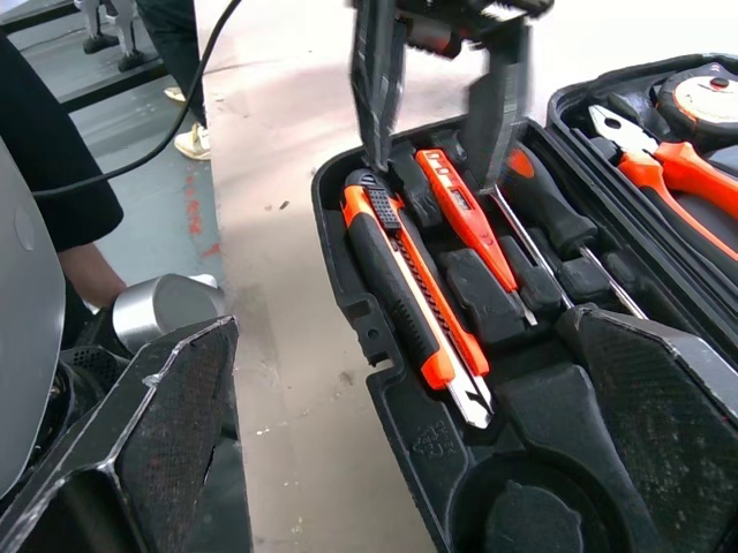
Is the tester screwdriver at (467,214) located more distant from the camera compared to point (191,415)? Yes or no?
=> Yes.
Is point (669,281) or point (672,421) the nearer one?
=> Going with point (672,421).
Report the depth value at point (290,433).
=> 8 in or so.
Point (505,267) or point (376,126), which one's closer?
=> Point (376,126), it seems.
